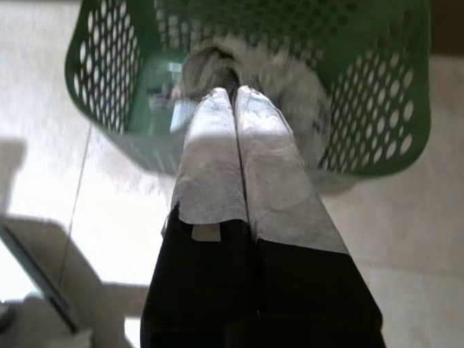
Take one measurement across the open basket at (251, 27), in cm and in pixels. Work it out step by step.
Physical size ≈ 39.4 cm
Opposite edges: (76, 25), (429, 30)
Size in pixels = √((429 − 76)² + (30 − 25)²) = 353 px
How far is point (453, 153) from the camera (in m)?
0.772
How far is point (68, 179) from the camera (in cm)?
72.1
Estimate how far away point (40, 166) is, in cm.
72.5
